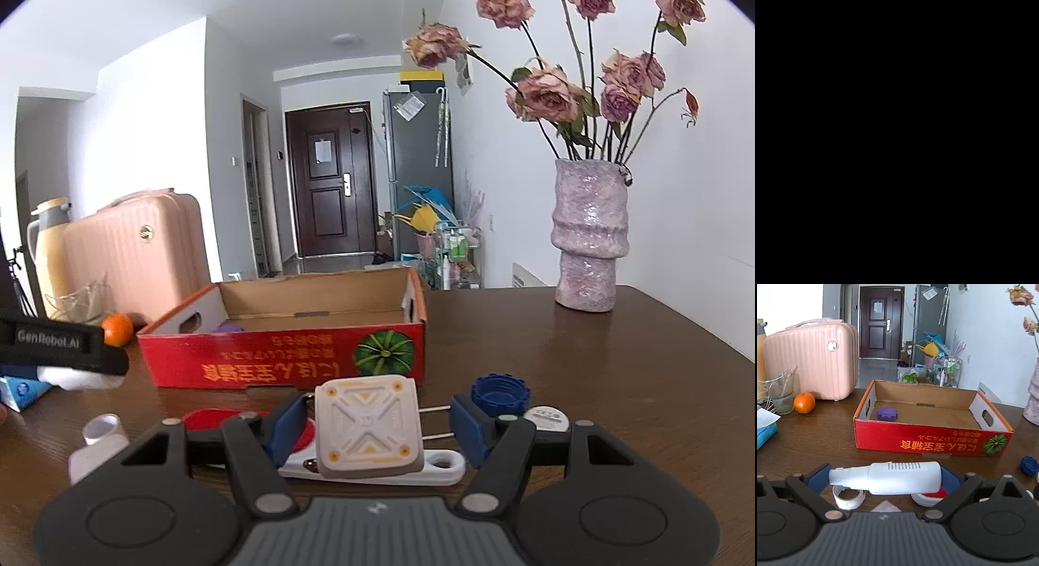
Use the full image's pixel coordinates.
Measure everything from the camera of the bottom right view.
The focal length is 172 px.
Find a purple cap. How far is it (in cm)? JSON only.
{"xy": [887, 414], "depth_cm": 42.1}
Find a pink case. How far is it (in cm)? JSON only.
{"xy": [810, 360], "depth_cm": 42.8}
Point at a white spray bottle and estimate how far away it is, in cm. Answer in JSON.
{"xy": [899, 478], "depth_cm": 12.0}
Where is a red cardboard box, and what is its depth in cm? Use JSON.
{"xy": [931, 436], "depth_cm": 30.1}
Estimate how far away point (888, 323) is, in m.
3.998
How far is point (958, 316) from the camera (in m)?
1.857
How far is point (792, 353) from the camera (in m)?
0.414
